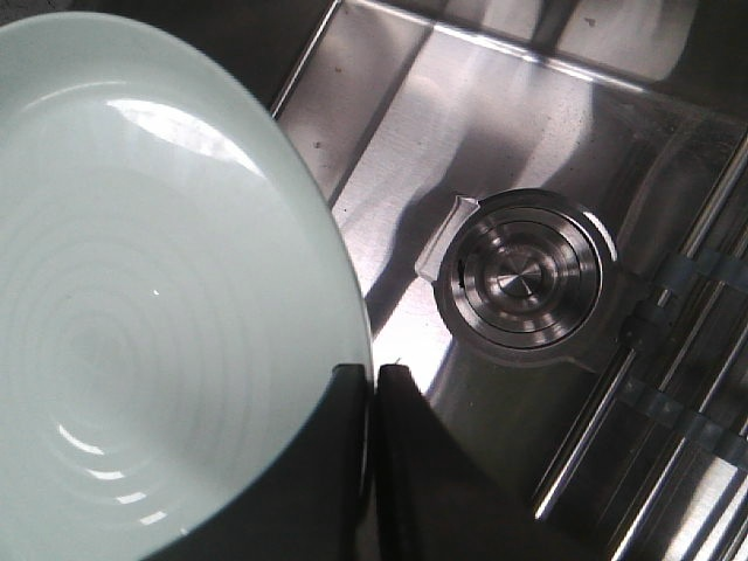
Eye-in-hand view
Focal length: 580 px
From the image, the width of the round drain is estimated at 11.3 cm.
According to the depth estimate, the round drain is 42.9 cm from the camera.
